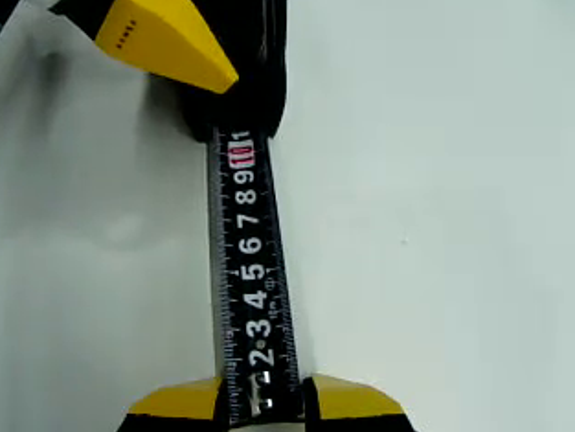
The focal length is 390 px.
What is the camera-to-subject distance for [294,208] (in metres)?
0.156

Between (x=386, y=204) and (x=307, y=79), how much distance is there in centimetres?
7.6

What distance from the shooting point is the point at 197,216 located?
15.2 cm

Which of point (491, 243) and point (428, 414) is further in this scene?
point (491, 243)

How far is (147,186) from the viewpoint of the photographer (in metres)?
0.157

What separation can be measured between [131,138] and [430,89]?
0.153 meters

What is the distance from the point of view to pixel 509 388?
4.98 inches

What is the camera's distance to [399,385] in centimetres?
12.8

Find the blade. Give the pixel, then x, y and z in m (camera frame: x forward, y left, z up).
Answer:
[254,260], at (0.133, 0.011, -0.015)

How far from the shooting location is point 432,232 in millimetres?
154

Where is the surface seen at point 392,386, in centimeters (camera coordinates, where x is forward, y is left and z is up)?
(12.7, -3.8, -6.1)

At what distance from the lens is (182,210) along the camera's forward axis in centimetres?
15.3

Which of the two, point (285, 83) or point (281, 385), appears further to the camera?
point (285, 83)

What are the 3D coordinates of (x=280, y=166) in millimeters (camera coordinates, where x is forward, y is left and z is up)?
(164, 3, 21)

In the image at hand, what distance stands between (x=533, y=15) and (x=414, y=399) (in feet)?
0.963

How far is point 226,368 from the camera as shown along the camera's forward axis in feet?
0.378

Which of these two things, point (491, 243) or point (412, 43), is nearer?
point (491, 243)

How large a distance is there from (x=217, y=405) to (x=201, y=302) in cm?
5.4
